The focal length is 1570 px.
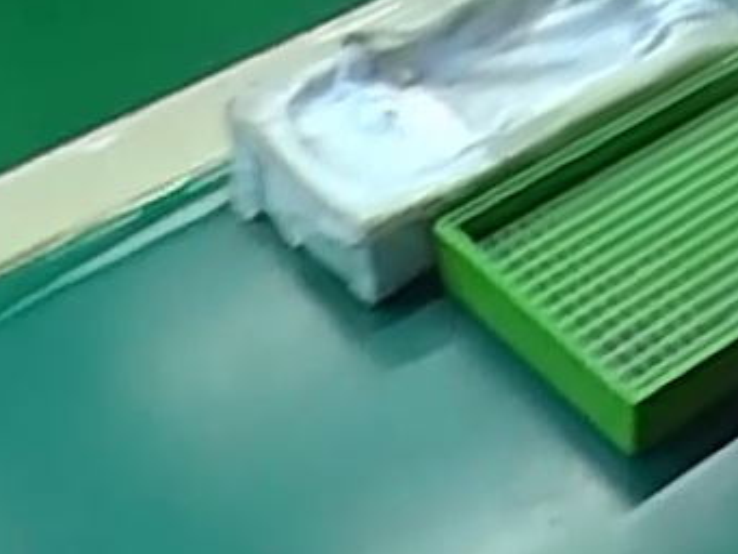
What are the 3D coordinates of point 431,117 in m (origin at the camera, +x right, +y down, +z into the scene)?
(0.020, -0.050, 0.492)

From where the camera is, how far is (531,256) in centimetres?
46.0

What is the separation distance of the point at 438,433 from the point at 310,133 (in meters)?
0.207

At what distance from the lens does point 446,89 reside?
0.509 meters

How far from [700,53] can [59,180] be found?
0.212 m

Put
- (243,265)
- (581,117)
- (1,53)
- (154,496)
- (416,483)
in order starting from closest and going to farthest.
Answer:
(581,117), (243,265), (154,496), (416,483), (1,53)

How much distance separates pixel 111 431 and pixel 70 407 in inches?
0.97

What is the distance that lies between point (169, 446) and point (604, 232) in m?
0.194

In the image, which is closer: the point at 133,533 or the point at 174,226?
the point at 174,226

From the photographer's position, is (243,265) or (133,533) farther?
(133,533)

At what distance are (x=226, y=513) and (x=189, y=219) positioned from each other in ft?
0.509

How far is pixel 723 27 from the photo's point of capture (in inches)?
19.60

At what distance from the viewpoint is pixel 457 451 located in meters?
0.661

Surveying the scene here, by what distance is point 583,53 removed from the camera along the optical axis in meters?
0.510

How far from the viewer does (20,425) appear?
20.78 inches

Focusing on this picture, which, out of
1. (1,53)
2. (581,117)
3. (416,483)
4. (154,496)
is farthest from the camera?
(1,53)

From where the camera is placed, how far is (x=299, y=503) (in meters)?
0.633

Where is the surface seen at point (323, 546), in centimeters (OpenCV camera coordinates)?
(-1.9, 11.3, 65.6)

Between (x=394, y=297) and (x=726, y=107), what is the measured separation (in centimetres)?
12.6

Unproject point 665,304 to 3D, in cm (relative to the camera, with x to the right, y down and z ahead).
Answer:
(8.5, 0.8, 44.4)

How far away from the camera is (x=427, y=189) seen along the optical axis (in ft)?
1.509

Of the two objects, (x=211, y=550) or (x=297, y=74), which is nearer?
(x=297, y=74)

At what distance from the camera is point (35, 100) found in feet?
4.331
